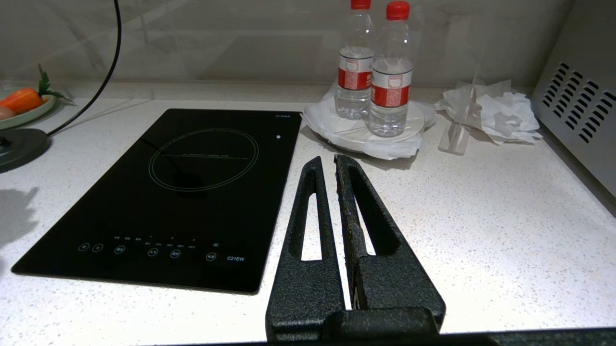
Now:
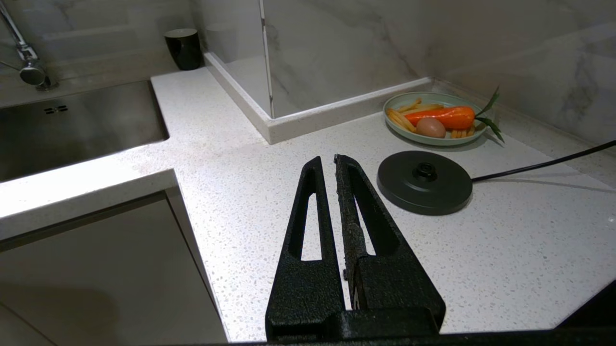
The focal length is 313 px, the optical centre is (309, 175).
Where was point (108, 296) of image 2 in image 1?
out of view
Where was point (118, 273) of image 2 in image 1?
out of view
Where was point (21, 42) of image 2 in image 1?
out of view
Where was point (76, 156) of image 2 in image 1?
out of view
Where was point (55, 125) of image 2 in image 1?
out of view
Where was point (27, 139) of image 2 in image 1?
out of view
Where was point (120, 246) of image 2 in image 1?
out of view
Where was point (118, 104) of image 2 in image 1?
out of view
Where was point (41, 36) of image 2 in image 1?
out of view
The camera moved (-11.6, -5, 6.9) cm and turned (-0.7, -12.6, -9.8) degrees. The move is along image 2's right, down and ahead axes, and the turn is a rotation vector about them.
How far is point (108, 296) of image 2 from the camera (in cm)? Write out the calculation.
Same point in image 1: out of view, so can't triangulate
Estimated depth: about 59.8 cm
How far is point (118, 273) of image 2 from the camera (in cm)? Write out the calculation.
Same point in image 1: out of view, so can't triangulate
Estimated depth: about 58.3 cm
